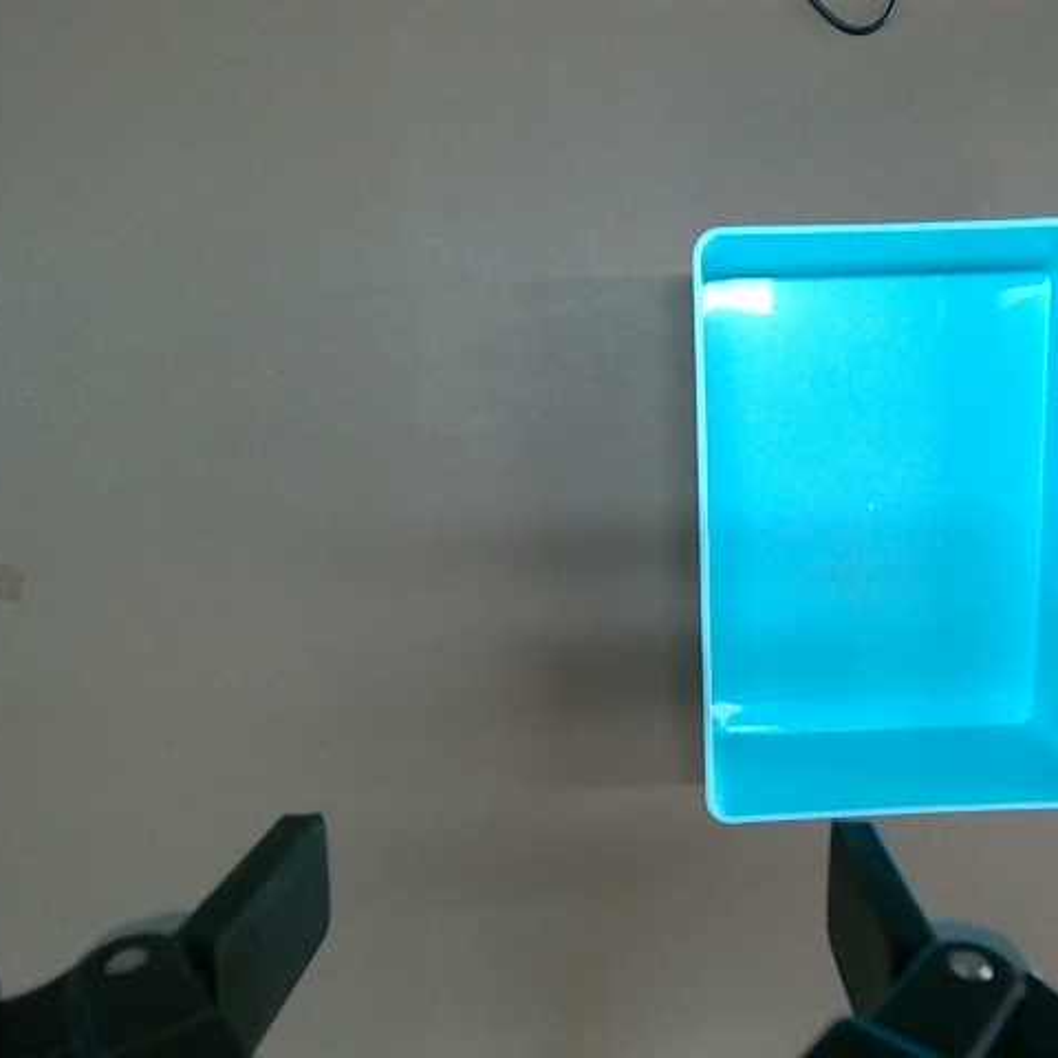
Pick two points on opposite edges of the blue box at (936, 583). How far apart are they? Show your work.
True size ≈ 31.6 cm
Edge pixels: (927, 223), (943, 812)
Size in pixels = √((943 − 927)² + (812 − 223)²) = 589 px
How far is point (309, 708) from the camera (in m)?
0.56
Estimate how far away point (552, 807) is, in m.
0.58
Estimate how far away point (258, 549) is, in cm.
54.9
